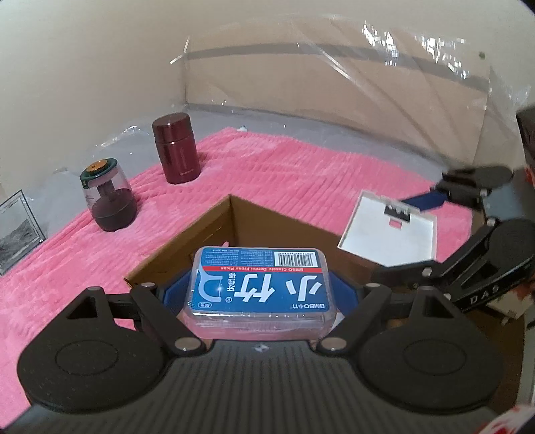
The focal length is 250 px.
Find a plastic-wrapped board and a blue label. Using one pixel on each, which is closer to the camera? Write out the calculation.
Plastic-wrapped board: at (351, 79), depth: about 84.2 cm
Blue label: at (259, 286), depth: about 12.6 cm
Depths: 12.6 < 84.2
Closer to the camera: blue label
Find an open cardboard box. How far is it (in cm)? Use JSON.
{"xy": [214, 230], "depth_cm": 38.5}
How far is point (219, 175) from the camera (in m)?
0.693
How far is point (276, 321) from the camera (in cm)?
11.1
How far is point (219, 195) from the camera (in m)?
0.619
